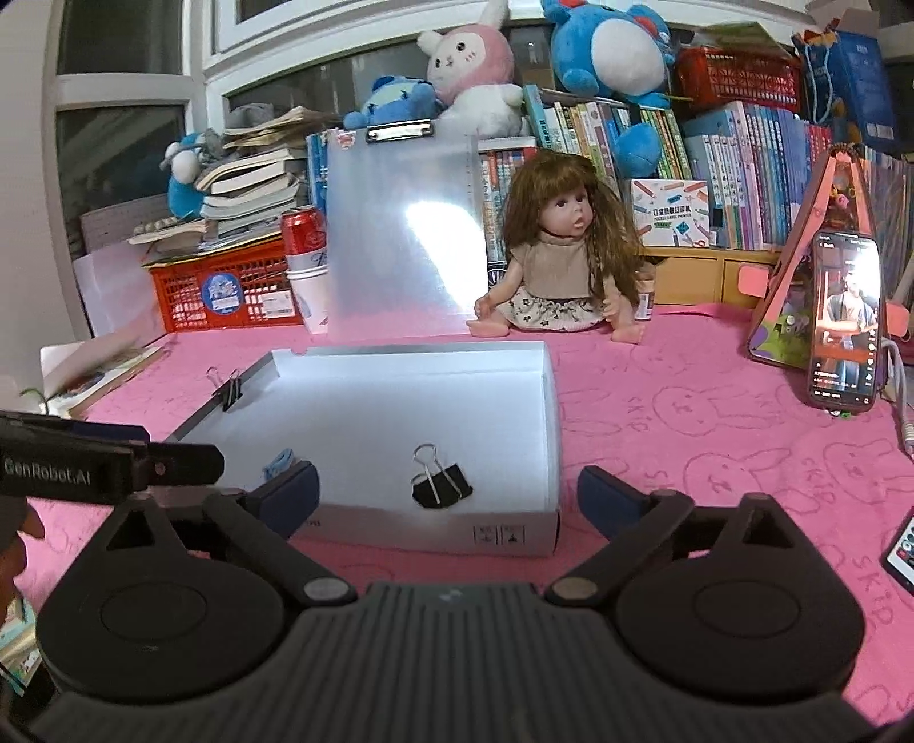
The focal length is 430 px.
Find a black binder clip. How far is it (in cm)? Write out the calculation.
Pixel: (441, 484)
Opposite edges: (412, 490), (455, 463)
Apparent size = sqrt((455 - 412)^2 + (490 - 463)^2) = 51 px
Real size ≈ 3.3 cm
Distance = focal length * real size / apparent size = 430 * 3.3 / 51 = 27.8 cm
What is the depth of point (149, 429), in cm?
38.1
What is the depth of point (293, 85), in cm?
75.2
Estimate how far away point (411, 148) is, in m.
0.56
